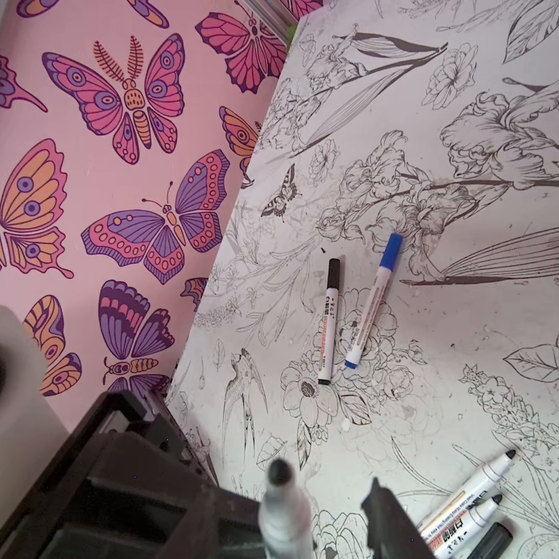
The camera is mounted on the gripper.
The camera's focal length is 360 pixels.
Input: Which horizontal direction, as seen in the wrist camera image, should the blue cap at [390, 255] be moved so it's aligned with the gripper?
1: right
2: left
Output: 2: left
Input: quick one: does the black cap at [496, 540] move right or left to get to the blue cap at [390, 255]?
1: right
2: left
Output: 2: left
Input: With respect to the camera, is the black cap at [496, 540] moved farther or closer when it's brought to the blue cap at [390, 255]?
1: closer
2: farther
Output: 2: farther
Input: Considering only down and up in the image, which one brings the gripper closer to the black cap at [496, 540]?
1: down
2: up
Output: 1: down
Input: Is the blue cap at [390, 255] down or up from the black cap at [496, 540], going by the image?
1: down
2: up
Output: 2: up
